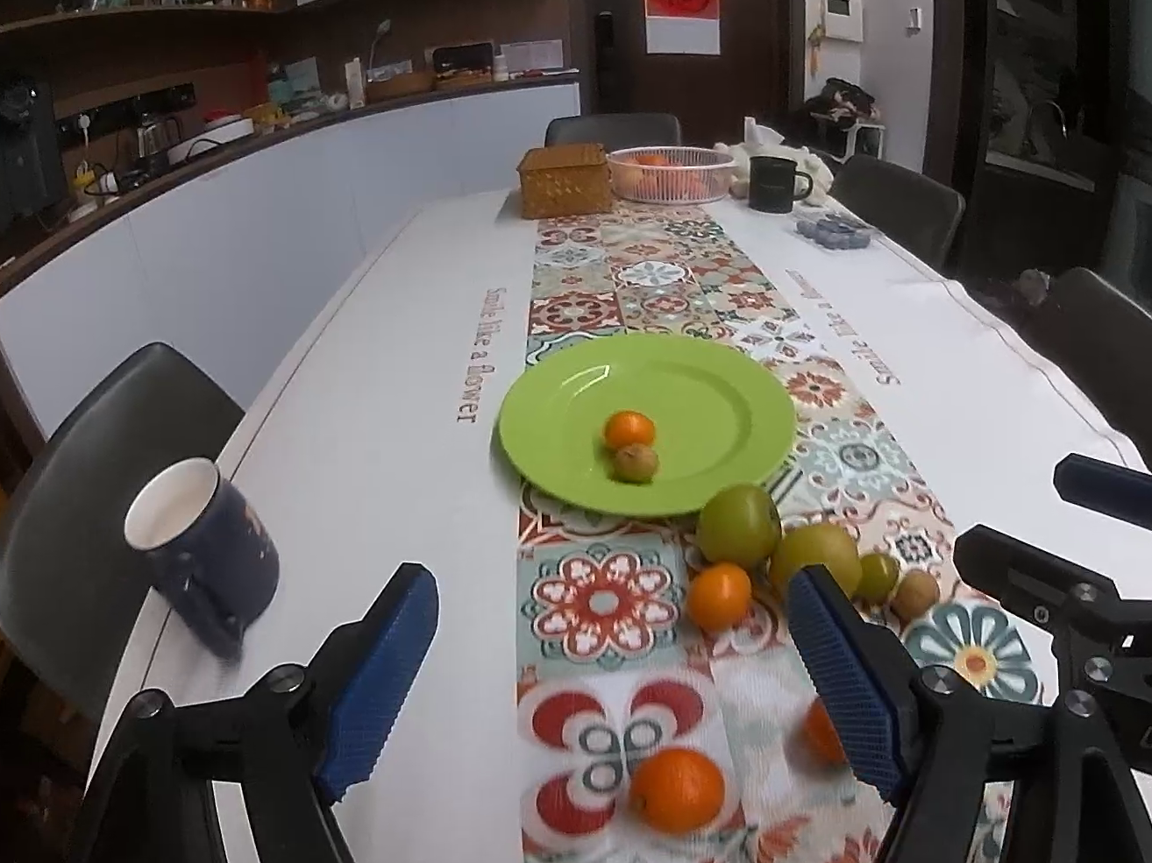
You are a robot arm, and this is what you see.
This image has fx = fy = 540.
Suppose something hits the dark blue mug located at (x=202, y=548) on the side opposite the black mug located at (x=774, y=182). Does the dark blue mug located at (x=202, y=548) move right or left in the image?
right

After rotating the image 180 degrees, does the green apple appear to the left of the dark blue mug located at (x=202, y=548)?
yes

